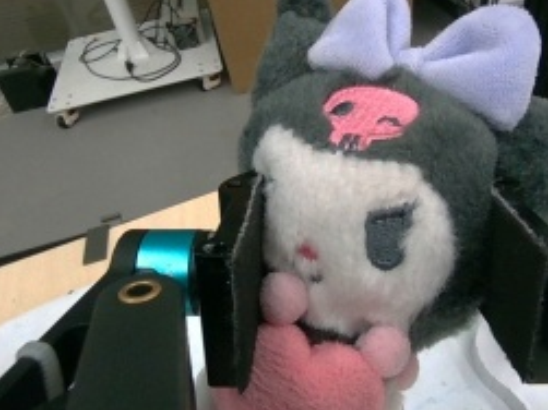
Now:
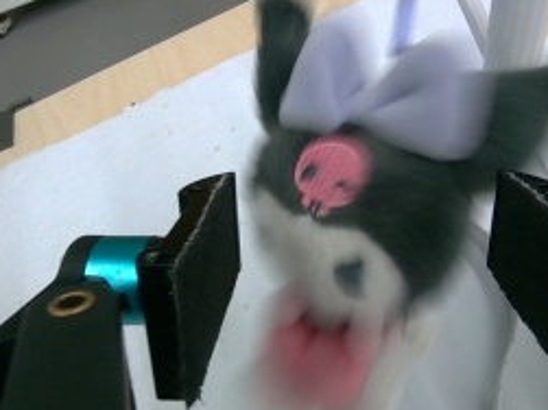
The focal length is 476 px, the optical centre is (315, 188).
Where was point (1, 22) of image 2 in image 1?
[69, 115]
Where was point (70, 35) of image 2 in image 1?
[129, 134]
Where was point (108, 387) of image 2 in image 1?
on the gripper
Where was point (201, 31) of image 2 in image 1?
hidden
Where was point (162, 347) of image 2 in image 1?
on the gripper
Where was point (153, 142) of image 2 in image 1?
hidden
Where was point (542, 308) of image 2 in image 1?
on the gripper
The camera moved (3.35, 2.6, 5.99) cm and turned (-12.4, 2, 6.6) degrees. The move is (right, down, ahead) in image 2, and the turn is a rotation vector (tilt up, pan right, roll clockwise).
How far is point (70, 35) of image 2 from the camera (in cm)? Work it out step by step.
Same point in image 1: (129, 134)
Lens distortion: small
Without the rotation = (129, 134) rotated by (12.4, -2, -6.6) degrees = (89, 49)
Shift in x = 89 - 70 = 19 px
Pixels from centre = 89 - 315 = -226 px
Depth = (focal length * move right - pixels from centre * move ahead) / shift = (476 * 3.35 - (-226) * 5.99) / 19 = (1594.6 - (-1353.74)) / 19 = 2948.34 / 19 = 155.2 cm
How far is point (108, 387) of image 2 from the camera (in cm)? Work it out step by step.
Same point in image 1: it moves with the camera, so can't triangulate
Estimated depth: about 5.1 cm
